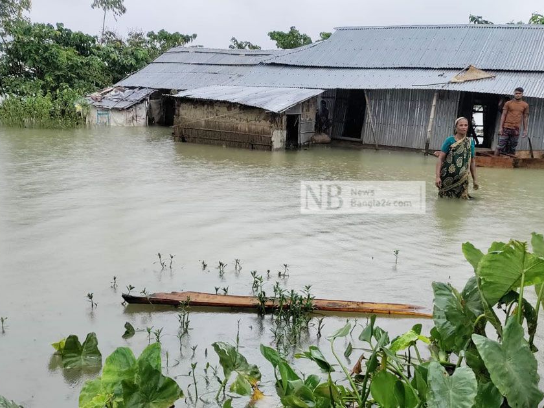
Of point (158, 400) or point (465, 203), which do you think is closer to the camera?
point (158, 400)

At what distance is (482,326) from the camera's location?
2.77m

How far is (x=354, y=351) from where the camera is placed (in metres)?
3.63

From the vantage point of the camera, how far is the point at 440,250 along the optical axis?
18.6ft

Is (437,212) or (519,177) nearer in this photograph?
(437,212)

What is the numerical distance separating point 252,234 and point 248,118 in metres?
7.91

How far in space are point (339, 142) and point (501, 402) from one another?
13689 millimetres

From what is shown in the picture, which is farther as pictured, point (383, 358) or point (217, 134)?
point (217, 134)

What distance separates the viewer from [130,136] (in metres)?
15.1

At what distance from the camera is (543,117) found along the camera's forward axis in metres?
12.7

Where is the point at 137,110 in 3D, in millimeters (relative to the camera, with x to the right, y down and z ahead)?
(-4468, -3115, 18398)

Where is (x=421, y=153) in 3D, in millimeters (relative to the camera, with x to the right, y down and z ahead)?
(3770, -1267, 13777)

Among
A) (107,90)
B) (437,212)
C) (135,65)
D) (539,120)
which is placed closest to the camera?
(437,212)

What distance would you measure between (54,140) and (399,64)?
9.15 meters

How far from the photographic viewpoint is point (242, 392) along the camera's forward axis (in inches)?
108

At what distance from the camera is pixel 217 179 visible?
9276mm

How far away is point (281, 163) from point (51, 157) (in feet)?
15.1

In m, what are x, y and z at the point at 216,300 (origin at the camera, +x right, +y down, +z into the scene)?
(-0.42, 0.74, 4.21)

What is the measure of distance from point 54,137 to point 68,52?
7902mm

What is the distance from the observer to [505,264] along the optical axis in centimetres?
248

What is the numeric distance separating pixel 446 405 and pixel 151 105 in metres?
18.1

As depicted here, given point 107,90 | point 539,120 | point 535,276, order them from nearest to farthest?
point 535,276, point 539,120, point 107,90

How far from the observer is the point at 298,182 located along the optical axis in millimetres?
9390
